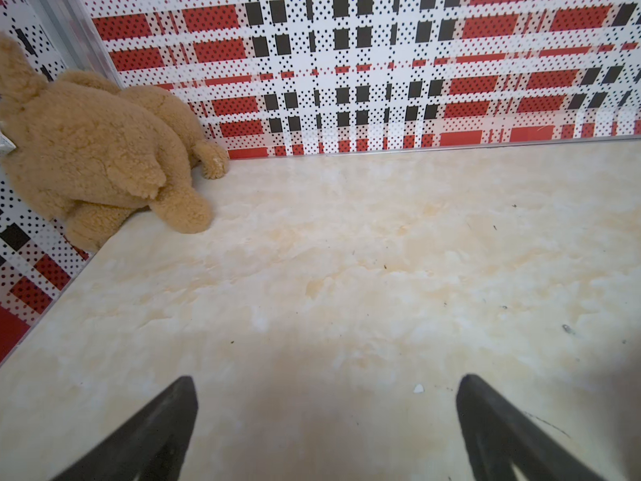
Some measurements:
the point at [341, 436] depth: 6.5 inches.
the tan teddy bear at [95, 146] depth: 9.2 inches.
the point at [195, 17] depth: 13.7 inches.
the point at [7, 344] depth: 10.3 inches.
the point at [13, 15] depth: 10.9 inches.
